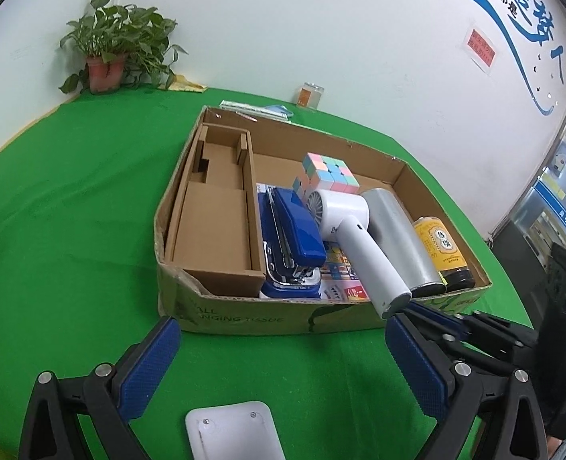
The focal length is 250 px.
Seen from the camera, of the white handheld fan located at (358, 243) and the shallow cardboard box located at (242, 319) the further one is the white handheld fan.
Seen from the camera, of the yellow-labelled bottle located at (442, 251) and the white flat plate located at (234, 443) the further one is the yellow-labelled bottle.
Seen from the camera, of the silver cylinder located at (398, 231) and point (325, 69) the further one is point (325, 69).
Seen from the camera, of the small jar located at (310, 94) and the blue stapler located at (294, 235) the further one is the small jar.
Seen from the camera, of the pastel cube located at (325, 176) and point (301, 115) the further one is point (301, 115).
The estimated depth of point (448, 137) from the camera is 111.5 centimeters.
